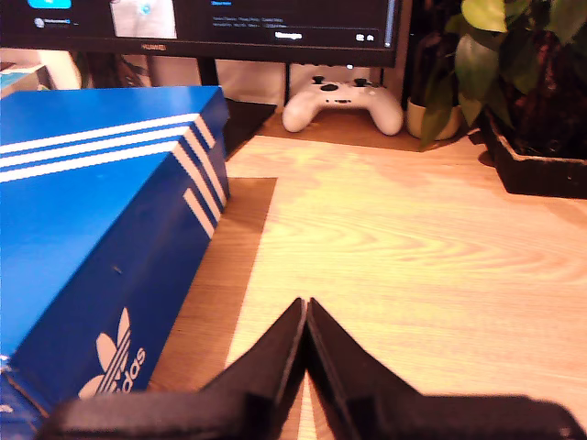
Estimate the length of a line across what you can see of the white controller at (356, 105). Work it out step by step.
Physical size ≈ 14.7 cm
Edges: (288, 103), (400, 107)
Size in pixels = √((400 - 288)² + (107 - 103)²) = 112 px
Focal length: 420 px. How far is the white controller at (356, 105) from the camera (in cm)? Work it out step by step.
Distance from the camera = focal length · physical size / size in pixels = 420 · 14.7 / 112 = 55.1 cm
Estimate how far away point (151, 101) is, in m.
0.344
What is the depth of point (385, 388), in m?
0.080
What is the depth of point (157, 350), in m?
0.267
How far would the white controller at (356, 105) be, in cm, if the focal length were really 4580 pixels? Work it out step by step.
Distance from the camera = focal length · physical size / size in pixels = 4580 · 14.7 / 112 = 601.1 cm
